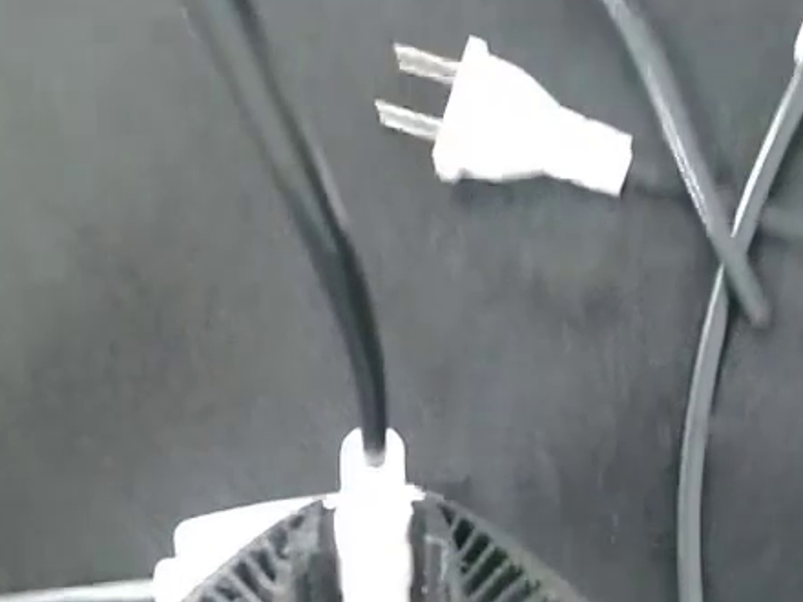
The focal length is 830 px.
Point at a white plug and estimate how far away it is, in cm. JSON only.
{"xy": [502, 130], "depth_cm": 17.1}
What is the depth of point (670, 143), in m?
0.170
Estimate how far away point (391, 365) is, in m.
0.176
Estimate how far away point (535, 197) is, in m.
0.174
